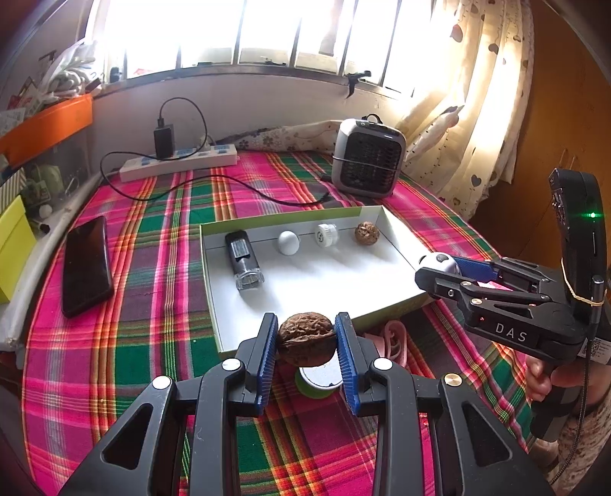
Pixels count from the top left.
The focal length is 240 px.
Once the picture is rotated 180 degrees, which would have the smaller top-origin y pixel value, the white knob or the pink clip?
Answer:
the pink clip
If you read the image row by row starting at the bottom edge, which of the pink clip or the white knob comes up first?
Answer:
the pink clip
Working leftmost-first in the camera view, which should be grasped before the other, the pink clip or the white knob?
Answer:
the white knob
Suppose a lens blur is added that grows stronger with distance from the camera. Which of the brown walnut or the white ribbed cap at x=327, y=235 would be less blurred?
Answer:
the brown walnut
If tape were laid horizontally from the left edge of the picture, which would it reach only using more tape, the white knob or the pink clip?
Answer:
the pink clip
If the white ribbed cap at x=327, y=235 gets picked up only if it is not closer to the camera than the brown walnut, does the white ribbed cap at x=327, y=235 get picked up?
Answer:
yes
